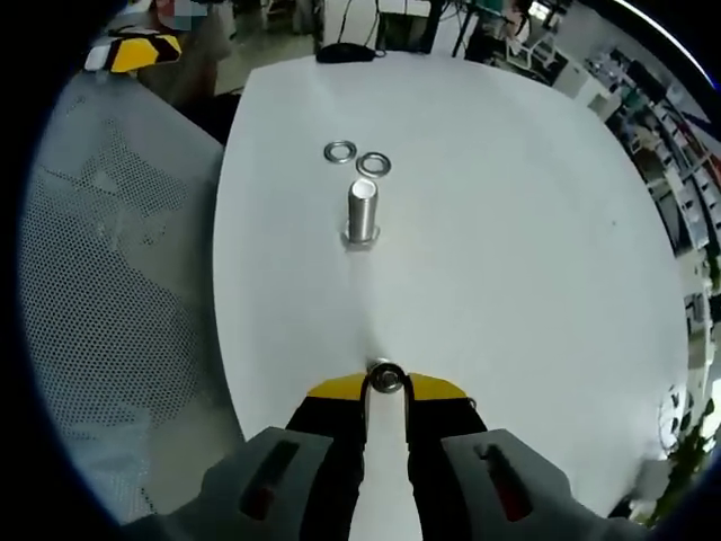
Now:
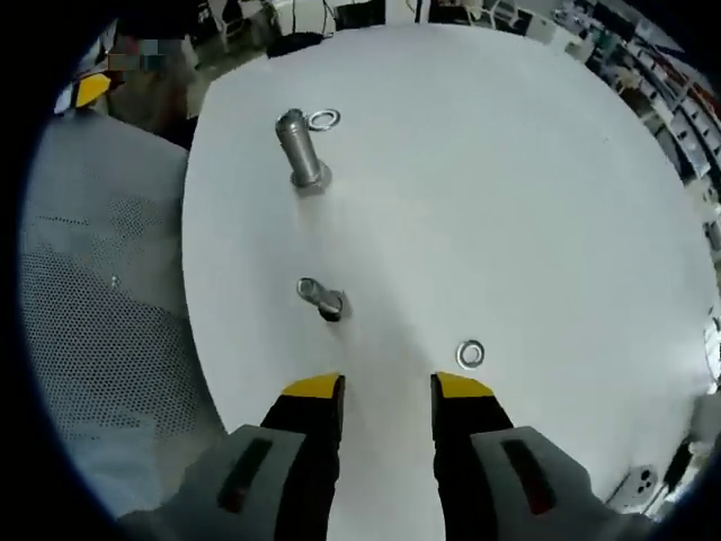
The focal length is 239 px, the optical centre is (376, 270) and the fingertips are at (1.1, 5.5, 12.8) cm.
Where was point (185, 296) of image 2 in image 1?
[213, 299]
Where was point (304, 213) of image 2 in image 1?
[350, 267]
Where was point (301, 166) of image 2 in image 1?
[359, 227]
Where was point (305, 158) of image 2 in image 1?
[365, 222]
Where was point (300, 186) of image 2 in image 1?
[350, 241]
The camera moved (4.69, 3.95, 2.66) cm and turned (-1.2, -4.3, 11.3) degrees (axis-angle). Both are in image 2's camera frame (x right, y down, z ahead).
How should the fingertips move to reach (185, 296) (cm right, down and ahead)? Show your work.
Same point in image 1: (213, 299)
Lens distortion: too large to triangulate
Depth ~ 18.2 cm
Right of the camera ~ -19.2 cm
Down from the camera ~ 2.6 cm
Offset = (right, down, depth) - fingertips = (-19.2, 2.6, 18.2) - (1.1, 5.5, 12.8) = (-20.3, -2.9, 5.4) cm
Would the fingertips close on that exact spot? no
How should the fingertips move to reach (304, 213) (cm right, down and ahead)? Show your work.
Same point in image 1: (350, 267)
Lens distortion: small
Without the rotation = (350, 267) rotated by (1.2, 4.3, -11.3) degrees = (367, 265)
Shift in x = 367 - 304 = 63 px
Pixels from centre = 367 - 376 = -9 px
Depth = (focal length * move right - pixels from centre * move ahead) / shift = (239 * 4.69 - (-9) * 2.66) / 63 = (1120.91 - (-23.94)) / 63 = 1144.85 / 63 = 18.2 cm
Right of the camera ~ -5.7 cm
Down from the camera ~ -4.6 cm
Offset = (right, down, depth) - fingertips = (-5.7, -4.6, 18.2) - (1.1, 5.5, 12.8) = (-6.8, -10.1, 5.4) cm
Would the fingertips close on that exact spot? no
